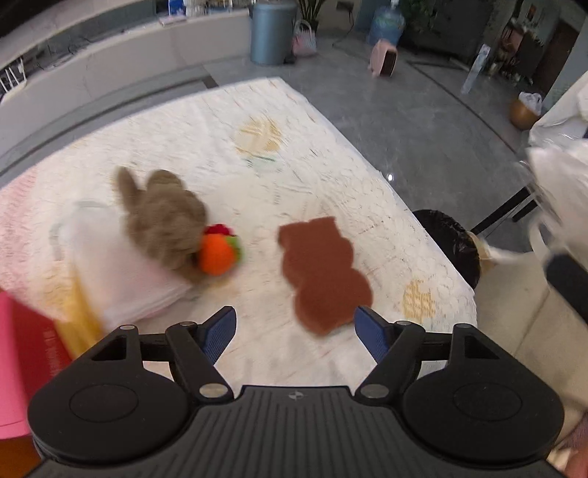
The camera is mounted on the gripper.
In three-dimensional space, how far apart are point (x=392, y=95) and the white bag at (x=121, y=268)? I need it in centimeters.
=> 157.5 centimeters
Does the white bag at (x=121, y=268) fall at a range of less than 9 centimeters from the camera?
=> no
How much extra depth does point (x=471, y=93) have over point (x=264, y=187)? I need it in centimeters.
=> 133.7 centimeters
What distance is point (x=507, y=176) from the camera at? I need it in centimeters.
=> 113.7 centimeters
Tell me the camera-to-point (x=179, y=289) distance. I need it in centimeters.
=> 22.6 centimeters
